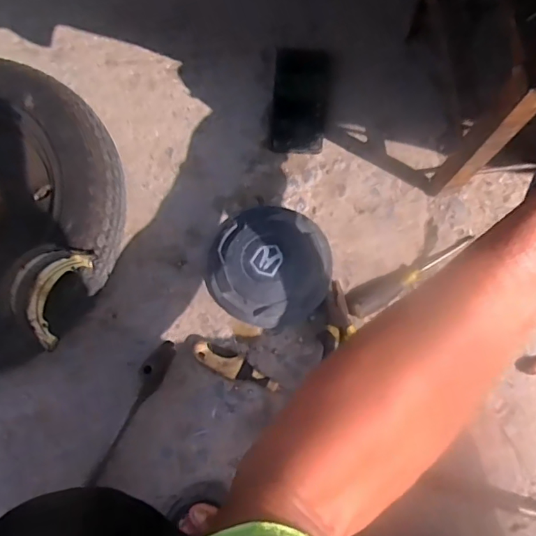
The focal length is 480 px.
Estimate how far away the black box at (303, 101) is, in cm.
71.2
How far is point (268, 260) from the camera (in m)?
0.621
